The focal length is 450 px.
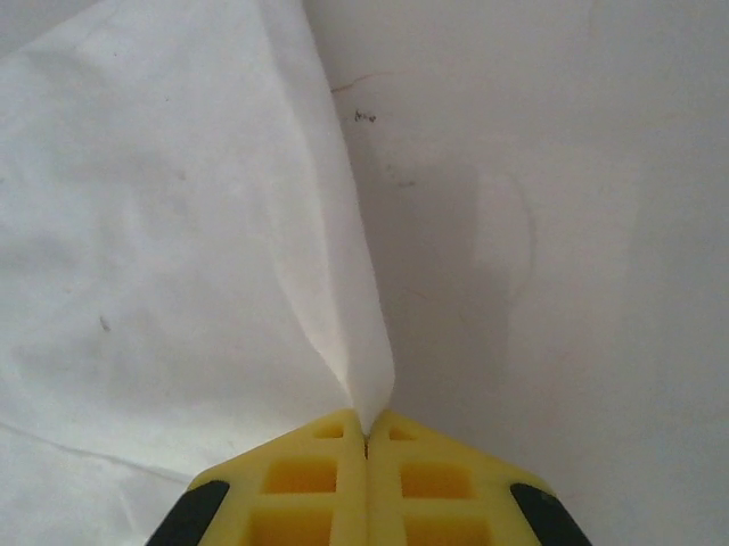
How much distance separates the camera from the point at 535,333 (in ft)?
0.448

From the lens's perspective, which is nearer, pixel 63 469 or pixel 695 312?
pixel 695 312

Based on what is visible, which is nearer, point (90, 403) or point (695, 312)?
point (695, 312)

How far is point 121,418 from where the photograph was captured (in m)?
0.156

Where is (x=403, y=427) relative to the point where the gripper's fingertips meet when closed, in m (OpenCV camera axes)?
(0.006, -0.005, -0.011)

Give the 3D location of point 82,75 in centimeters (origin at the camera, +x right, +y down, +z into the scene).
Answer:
(-9.0, -6.4, 14.3)

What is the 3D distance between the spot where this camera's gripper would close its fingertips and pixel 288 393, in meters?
0.057

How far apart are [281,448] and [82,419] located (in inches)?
4.88

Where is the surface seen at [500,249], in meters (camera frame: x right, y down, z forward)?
(0.041, -0.007, 0.134)

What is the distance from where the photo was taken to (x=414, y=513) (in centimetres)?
5.9

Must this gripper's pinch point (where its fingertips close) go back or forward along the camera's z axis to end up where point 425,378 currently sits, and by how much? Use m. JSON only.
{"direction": "forward", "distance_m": 0.050}

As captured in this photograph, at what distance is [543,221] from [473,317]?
3.6 centimetres

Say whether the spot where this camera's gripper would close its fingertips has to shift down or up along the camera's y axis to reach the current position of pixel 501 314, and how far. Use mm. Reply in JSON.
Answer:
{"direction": "up", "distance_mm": 21}

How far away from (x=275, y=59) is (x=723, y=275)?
0.145 meters

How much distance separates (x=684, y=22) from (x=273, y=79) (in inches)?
4.47

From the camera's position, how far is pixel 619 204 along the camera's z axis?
127mm

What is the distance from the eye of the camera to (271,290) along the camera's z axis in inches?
5.68

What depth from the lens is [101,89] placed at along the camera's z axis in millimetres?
143

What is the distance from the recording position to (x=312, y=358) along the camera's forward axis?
143mm

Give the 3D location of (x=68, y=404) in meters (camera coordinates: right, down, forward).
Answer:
(-0.105, 0.047, 0.159)

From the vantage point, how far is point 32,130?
14.9cm

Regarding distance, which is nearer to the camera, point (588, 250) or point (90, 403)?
point (588, 250)

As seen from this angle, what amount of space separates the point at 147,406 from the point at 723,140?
0.195 meters

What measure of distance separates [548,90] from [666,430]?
0.355 ft

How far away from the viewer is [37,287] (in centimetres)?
15.7
